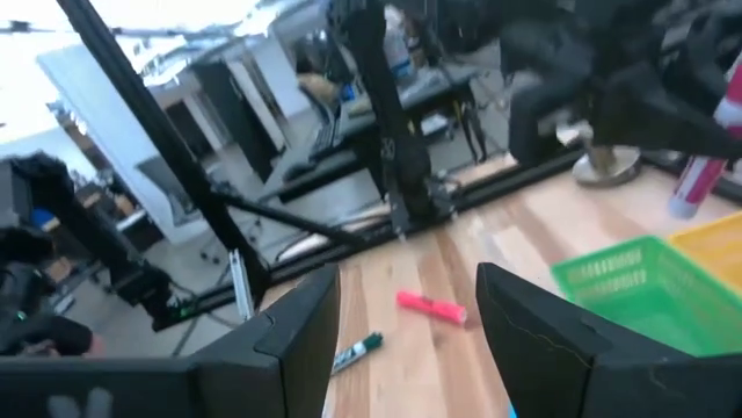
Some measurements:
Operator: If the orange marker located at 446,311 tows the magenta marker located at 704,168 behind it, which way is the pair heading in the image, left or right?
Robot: Left
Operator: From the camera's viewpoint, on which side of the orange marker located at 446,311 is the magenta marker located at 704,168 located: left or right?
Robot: Right
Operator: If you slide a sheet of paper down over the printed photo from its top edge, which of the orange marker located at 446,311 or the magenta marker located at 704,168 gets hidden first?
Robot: The magenta marker
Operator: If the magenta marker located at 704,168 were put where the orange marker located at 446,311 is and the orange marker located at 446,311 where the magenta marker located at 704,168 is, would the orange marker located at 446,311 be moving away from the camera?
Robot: No
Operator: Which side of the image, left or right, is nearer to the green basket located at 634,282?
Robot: Right
